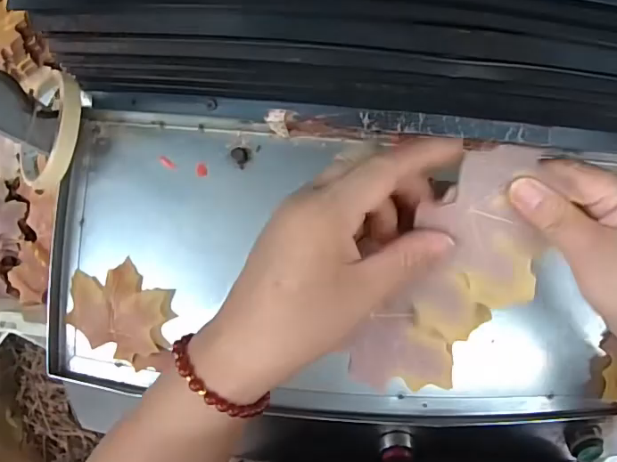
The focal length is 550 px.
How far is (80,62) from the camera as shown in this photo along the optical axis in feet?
1.036

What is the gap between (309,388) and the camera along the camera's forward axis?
1.225 ft

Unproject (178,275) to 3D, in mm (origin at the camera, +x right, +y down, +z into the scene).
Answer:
(-93, 32, 386)

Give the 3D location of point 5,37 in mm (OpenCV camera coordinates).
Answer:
(-366, -207, 543)

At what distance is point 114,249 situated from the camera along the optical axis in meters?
0.393

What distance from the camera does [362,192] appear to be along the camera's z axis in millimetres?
231

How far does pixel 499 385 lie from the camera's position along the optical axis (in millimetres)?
370

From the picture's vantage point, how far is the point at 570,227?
0.244m

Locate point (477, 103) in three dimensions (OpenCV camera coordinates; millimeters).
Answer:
(105, -80, 327)

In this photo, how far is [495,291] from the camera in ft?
0.928

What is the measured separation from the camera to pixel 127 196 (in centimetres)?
39.3

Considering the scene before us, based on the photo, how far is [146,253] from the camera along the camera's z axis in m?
0.389
